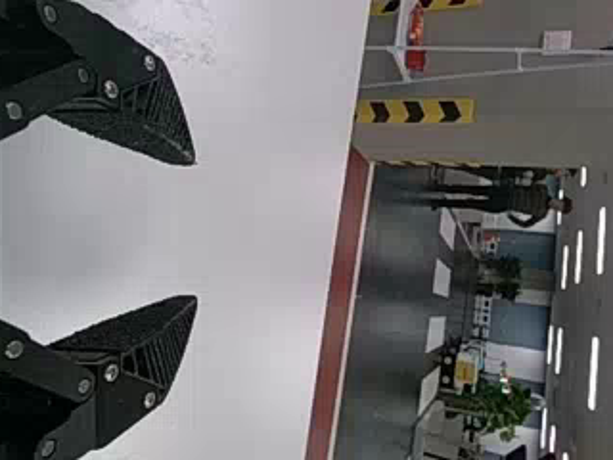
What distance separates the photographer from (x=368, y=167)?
10.419ft

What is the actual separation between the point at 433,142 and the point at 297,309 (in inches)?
86.39

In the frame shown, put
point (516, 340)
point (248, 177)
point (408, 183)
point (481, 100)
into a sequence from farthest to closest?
1. point (516, 340)
2. point (408, 183)
3. point (481, 100)
4. point (248, 177)

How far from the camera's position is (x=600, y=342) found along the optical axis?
21.636ft

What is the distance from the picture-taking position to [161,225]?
0.972ft

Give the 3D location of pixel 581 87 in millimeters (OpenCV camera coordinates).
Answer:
(1265, -659, 1791)

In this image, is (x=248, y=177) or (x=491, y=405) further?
(x=491, y=405)

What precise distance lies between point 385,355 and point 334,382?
1.342m

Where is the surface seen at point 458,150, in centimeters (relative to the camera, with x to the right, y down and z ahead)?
(93.8, -49.0, 248.2)

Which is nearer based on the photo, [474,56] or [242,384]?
[242,384]

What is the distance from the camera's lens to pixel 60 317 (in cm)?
23.8

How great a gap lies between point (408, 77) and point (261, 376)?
78.26 inches

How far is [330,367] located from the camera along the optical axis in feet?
9.391

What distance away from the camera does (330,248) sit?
21.56 inches

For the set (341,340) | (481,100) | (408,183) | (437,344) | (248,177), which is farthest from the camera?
(437,344)

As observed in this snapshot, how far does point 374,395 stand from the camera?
12.727ft

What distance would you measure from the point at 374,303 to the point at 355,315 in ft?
1.561

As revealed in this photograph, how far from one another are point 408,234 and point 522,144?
7.737 ft

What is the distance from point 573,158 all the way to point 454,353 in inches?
282.06

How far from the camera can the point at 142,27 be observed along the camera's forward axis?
27.0 centimetres

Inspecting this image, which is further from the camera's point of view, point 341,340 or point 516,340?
point 516,340

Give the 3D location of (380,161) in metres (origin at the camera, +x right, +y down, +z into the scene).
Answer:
(0.598, -0.548, 3.316)

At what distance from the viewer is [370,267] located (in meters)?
3.465
